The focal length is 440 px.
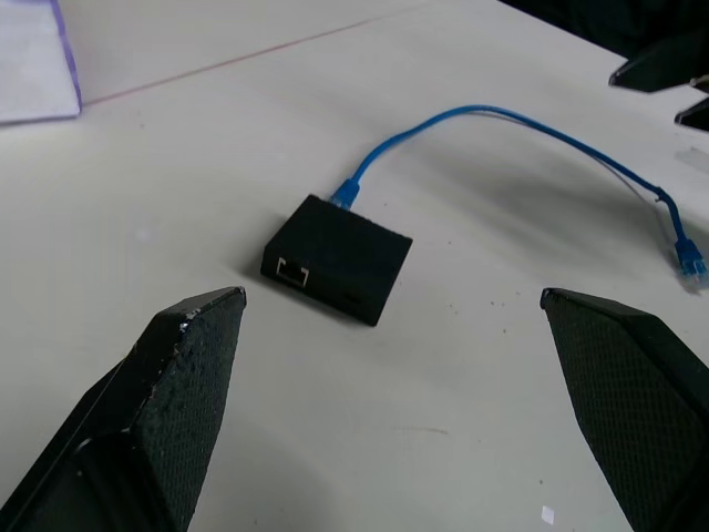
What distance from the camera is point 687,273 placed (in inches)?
10.75

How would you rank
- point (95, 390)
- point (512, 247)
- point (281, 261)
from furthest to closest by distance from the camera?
point (512, 247)
point (281, 261)
point (95, 390)

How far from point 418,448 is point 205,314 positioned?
0.331 feet

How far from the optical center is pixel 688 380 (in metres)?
0.062

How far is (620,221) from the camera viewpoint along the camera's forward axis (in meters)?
0.299

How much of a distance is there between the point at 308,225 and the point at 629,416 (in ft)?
0.474

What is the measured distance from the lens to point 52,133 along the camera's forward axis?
219 millimetres

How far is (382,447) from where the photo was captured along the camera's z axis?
0.476 ft

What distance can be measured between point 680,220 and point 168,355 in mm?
377

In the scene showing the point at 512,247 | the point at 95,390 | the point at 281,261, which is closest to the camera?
the point at 95,390

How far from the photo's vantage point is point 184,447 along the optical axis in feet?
0.223

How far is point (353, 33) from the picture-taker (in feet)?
1.363

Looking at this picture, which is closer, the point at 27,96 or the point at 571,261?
the point at 27,96

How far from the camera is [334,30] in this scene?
0.410 m

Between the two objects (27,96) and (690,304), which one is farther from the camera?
(690,304)

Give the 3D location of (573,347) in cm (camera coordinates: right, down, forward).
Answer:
(4.5, 1.6, 8.9)

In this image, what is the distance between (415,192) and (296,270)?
0.105m

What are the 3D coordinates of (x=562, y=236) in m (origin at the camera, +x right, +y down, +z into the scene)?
(0.127, -0.020, 0.267)

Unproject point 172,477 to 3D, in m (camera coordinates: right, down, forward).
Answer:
(-0.027, 0.031, 0.064)

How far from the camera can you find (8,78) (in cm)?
19.5

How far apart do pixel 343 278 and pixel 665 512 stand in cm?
12.9

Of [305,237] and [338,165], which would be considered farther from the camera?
[338,165]
